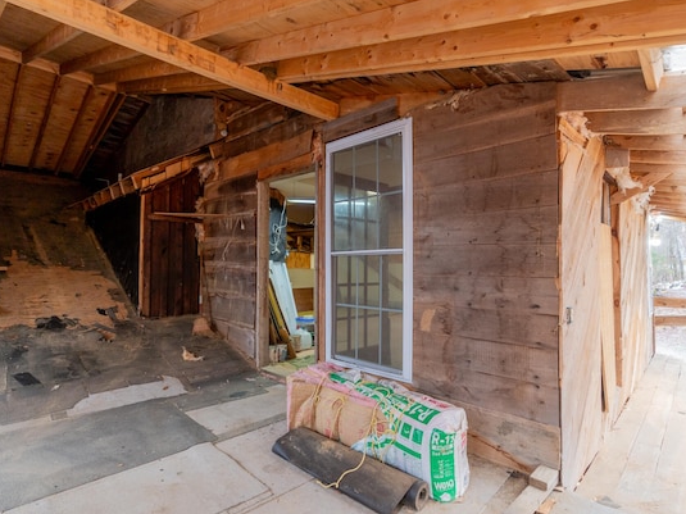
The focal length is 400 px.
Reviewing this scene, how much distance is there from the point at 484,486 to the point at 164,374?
10.6 ft

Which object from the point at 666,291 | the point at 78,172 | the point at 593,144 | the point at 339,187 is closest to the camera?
the point at 593,144

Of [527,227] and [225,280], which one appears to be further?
[225,280]

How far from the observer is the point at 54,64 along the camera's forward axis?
4.98 meters

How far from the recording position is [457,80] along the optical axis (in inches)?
107

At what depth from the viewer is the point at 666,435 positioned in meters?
3.70

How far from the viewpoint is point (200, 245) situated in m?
5.59

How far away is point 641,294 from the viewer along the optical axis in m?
5.58

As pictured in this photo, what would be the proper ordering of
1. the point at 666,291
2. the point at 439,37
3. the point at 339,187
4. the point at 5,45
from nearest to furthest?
1. the point at 439,37
2. the point at 339,187
3. the point at 5,45
4. the point at 666,291

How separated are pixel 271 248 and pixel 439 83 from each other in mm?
3315

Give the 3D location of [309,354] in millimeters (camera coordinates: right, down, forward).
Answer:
(-442, 1285, 5249)

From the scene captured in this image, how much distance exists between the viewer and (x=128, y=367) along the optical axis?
13.7 ft

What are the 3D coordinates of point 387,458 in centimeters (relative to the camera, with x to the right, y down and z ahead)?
(26, 119, 236)

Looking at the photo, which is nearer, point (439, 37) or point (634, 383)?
point (439, 37)

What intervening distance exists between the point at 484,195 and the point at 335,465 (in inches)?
76.7

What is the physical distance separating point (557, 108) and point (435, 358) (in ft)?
5.94

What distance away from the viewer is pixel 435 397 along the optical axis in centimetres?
287

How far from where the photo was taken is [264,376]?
4.43 metres

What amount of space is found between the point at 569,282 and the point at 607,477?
5.27ft

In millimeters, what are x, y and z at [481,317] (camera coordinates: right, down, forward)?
(922, 401, 2652)

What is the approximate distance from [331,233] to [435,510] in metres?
2.35

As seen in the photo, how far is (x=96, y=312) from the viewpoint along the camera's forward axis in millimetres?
5059

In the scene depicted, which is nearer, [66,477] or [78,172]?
[66,477]
